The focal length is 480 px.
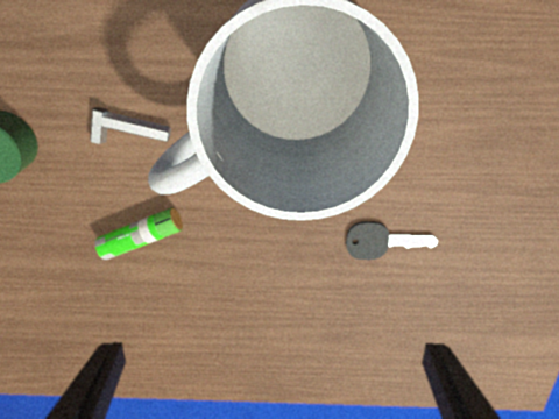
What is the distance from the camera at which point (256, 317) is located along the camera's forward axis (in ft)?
1.03

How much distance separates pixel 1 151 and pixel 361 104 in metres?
0.18

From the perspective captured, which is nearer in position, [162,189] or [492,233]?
[162,189]

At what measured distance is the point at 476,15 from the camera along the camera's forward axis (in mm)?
226

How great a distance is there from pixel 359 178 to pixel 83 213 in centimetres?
17.3

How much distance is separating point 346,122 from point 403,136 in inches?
3.11

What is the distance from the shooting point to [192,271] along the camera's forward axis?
0.973 feet

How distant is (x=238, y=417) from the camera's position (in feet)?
4.79

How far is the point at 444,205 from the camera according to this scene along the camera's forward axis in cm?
27.3

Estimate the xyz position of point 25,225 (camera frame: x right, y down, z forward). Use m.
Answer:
(-0.151, 0.009, 0.282)

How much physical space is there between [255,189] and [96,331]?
7.72 inches

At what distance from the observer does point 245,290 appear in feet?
0.99

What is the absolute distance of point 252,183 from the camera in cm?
19.0

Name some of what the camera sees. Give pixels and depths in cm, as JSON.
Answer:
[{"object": "hex key", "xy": [124, 125], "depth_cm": 24.5}, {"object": "battery", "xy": [139, 233], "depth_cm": 26.8}, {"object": "mug", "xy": [296, 109], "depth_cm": 24.4}]

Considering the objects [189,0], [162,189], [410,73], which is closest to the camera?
[410,73]

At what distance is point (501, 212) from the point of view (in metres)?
0.28

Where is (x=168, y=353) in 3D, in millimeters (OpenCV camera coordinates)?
(-76, 99, 328)
